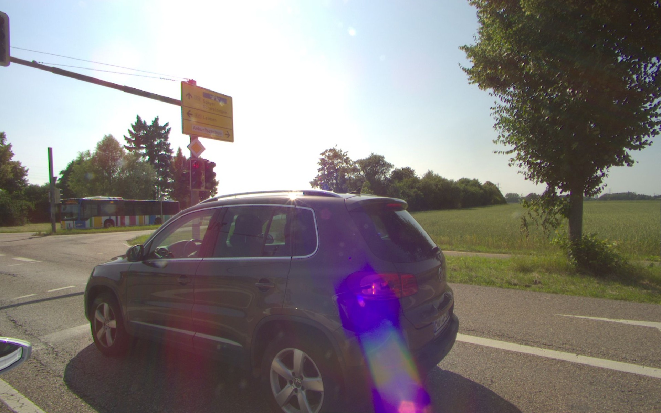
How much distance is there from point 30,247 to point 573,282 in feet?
67.6

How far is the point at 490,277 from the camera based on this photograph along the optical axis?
25.8ft

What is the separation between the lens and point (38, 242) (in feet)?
60.0

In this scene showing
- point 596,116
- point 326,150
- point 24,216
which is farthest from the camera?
point 326,150

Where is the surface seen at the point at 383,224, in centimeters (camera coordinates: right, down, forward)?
(39, 8, 253)

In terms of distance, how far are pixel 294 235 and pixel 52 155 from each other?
31.8 m

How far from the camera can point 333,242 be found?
7.78 feet

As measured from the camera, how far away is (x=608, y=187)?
25.2 feet

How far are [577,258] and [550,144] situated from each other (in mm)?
2748

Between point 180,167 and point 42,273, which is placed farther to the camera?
point 180,167

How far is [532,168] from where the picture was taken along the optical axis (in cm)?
846

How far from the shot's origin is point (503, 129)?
9.49 metres

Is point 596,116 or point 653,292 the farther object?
point 596,116

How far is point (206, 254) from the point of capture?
2907mm

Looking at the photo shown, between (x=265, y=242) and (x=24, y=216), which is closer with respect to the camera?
(x=265, y=242)

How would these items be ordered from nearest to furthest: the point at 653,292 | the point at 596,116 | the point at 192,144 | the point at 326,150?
the point at 653,292
the point at 596,116
the point at 192,144
the point at 326,150

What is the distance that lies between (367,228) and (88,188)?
5284cm

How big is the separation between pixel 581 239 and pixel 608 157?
195cm

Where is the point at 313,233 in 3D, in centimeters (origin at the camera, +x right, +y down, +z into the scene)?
(-12, 14, 240)

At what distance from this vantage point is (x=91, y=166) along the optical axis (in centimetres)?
4149

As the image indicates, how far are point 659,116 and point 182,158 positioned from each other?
62.6 m

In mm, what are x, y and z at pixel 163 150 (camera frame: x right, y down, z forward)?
(-30309, -10785, 61056)

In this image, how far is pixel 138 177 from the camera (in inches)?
1829
